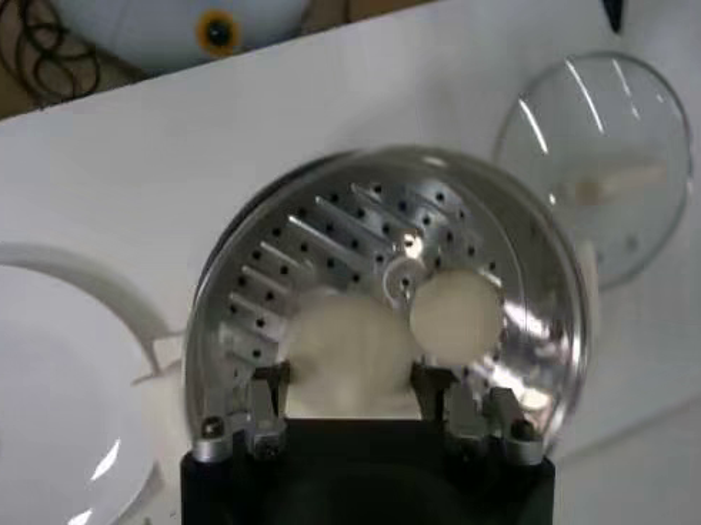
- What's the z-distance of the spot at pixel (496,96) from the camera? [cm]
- 54 cm
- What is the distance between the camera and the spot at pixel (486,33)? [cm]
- 53 cm
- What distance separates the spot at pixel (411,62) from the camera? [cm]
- 51 cm
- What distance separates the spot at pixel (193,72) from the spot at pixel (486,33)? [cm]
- 32 cm
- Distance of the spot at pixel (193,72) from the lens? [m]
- 0.46 m
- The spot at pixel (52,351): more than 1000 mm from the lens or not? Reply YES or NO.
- NO
